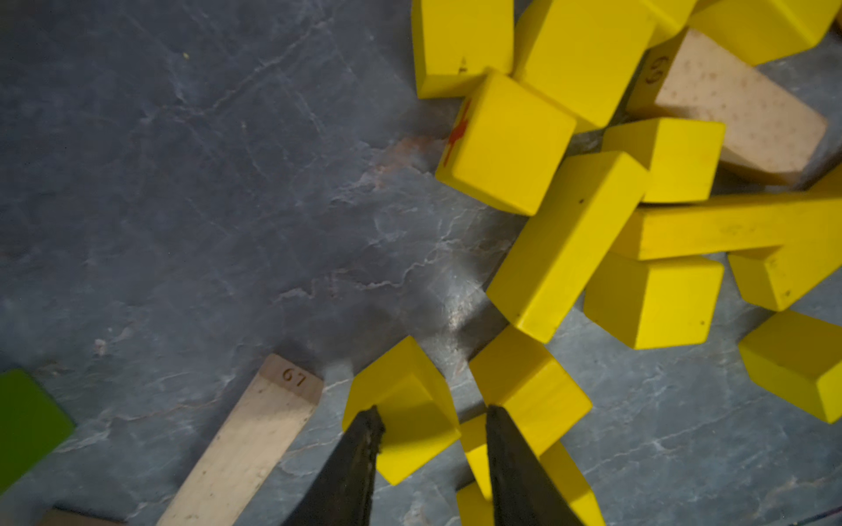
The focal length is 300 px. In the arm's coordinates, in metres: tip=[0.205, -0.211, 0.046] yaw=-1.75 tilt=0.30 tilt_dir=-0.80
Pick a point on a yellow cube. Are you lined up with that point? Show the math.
Yellow cube: at (401, 384)
Where the gripper would land: (422, 415)
Gap right in the picture ≈ -0.006 m
Gap up in the picture ≈ 0.011 m
Picture right, in the arm's axes = (cos(yaw), sin(yaw)) = (cos(-1.75), sin(-1.75)) = (-0.178, -0.984)
Picture up, in the arm's axes = (-sin(yaw), cos(yaw)) = (0.984, -0.178)
Move = gap right × picture right + gap up × picture up = -0.006 × (-0.178, -0.984) + 0.011 × (0.984, -0.178) = (0.012, 0.004) m
Goal = tip + move = (0.205, -0.211) + (0.012, 0.004) = (0.217, -0.207) m
Length of the move = √(0.012² + 0.004²) = 0.013 m
Lined up (within 0.02 m)? 0.013 < 0.02, so yes
